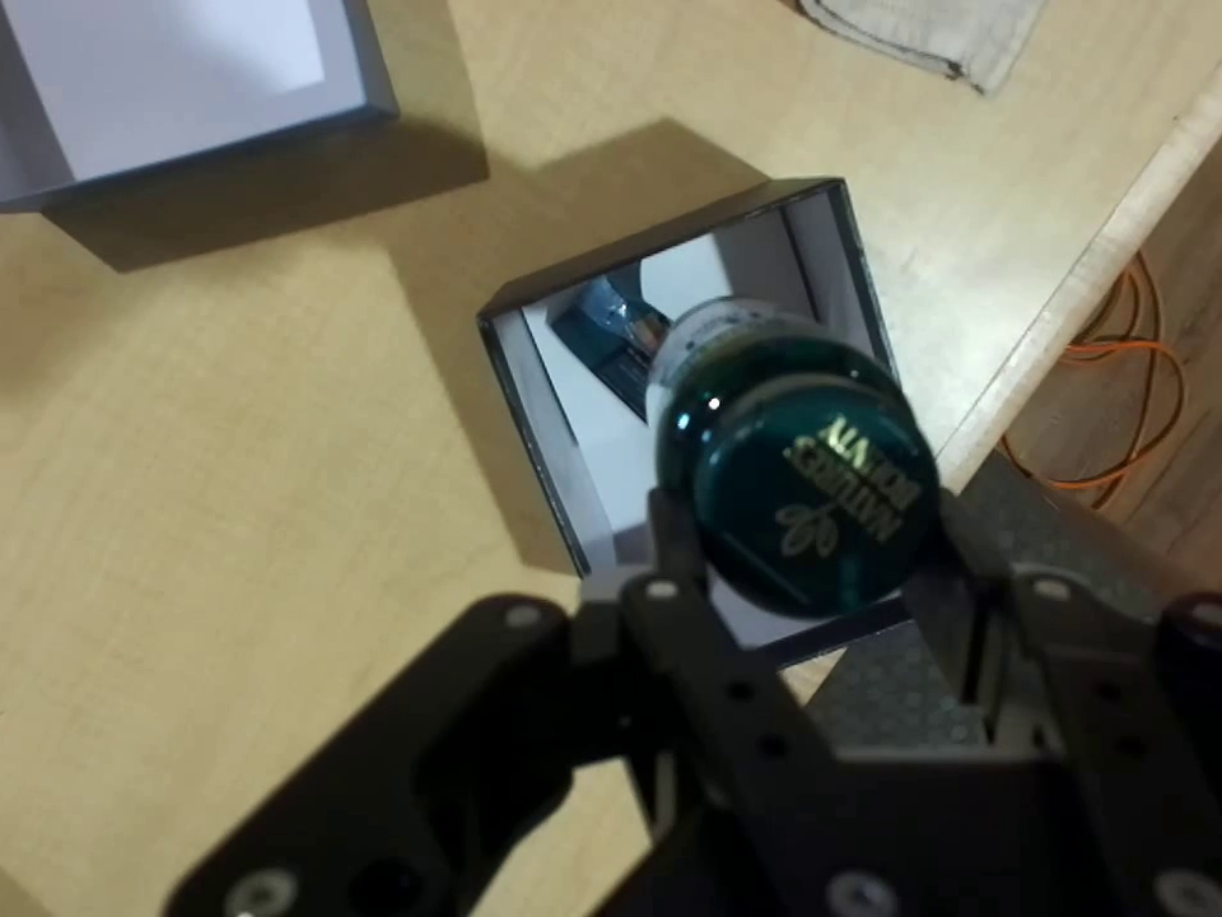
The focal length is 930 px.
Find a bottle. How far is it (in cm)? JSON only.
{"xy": [793, 456], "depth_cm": 15.2}
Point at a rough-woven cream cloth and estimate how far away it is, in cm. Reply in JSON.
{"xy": [974, 52], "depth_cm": 36.4}
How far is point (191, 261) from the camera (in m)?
0.383
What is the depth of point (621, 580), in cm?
14.0
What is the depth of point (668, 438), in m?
0.172
